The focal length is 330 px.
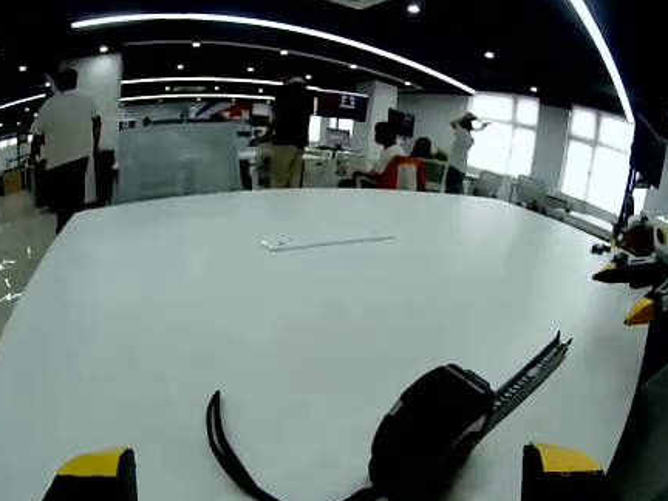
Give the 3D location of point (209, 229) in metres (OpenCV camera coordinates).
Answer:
(-0.270, -0.050, 0.678)

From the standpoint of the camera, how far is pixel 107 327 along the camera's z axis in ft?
1.019

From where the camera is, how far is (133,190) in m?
0.972

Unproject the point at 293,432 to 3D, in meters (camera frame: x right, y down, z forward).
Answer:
(-0.033, 0.137, 0.221)

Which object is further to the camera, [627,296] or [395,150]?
[395,150]

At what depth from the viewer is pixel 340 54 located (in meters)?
5.290

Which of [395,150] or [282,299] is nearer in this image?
[282,299]

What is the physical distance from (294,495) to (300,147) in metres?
3.190

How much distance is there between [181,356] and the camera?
28.9cm

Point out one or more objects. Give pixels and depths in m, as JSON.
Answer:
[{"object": "case", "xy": [436, 435], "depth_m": 0.151}]

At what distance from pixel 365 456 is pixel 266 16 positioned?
4.855 meters

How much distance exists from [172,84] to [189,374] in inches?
295.48

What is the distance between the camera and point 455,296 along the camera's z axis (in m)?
0.478

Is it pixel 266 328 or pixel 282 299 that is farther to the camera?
pixel 282 299

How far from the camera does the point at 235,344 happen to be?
31.9 centimetres

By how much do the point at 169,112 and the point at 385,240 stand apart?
7179 mm

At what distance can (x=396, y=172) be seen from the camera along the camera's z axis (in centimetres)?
337.2

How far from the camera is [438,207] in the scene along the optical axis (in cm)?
119.4
